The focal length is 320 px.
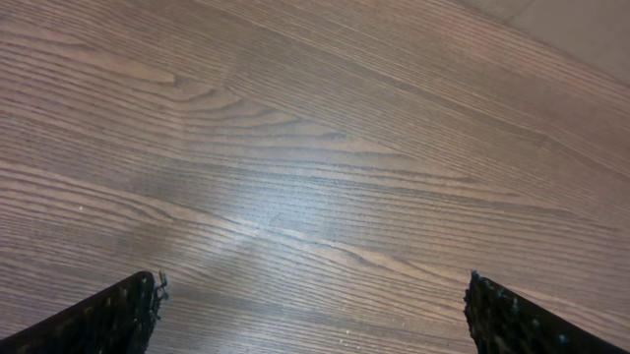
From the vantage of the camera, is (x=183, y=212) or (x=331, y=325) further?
(x=331, y=325)

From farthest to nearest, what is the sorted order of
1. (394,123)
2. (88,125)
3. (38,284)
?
1. (394,123)
2. (88,125)
3. (38,284)

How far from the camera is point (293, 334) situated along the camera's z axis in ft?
1.011

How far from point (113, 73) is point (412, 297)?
0.383 meters

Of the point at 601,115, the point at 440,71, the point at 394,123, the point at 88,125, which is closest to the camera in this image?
the point at 88,125

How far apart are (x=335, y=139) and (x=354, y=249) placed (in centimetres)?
12.3

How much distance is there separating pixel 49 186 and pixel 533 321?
34.3 cm

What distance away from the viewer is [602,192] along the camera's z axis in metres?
0.476

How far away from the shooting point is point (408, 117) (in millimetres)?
394

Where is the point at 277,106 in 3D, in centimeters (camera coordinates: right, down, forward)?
(-4.3, -7.7, 34.5)

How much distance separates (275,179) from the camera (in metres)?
0.330

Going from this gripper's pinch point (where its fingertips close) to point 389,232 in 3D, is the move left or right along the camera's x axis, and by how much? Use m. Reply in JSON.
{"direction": "right", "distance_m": 0.082}

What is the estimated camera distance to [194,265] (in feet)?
0.962

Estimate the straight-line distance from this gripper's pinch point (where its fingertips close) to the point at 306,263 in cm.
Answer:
23.5

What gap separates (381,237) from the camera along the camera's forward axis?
13.93 inches

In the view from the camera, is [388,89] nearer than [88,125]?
No

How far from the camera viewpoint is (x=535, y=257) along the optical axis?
414mm

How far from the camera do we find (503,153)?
43.0cm

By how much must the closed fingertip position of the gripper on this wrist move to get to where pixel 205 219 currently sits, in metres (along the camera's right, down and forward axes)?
(-0.105, 0.006, 0.208)

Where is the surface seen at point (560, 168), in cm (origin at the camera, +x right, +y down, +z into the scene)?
(35.3, -1.3, 45.8)

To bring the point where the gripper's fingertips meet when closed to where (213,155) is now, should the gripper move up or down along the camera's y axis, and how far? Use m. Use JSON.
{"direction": "up", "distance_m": 0.055}

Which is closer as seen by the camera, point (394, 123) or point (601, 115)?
point (394, 123)

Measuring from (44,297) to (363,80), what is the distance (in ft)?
1.224

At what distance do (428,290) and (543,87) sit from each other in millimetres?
363

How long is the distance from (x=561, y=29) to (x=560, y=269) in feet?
1.137

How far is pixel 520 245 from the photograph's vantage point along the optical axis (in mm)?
410

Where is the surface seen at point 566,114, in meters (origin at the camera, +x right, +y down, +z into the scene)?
(0.381, -0.097, 0.483)
